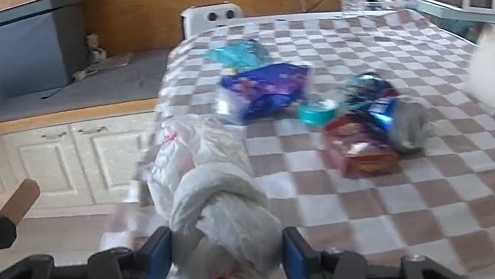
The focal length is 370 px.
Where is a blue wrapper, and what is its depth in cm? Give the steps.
Location: (256, 94)
Opposite edges: (216, 105), (307, 81)
Apparent size = sqrt((307 - 216)**2 + (105 - 81)**2) = 94 px
Actual size ~ 11.4 cm
Distance = focal length * actual size / apparent size = 370 * 11.4 / 94 = 44.9 cm
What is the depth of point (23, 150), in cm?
132.2
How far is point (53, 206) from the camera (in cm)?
147.1
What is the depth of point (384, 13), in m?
0.874
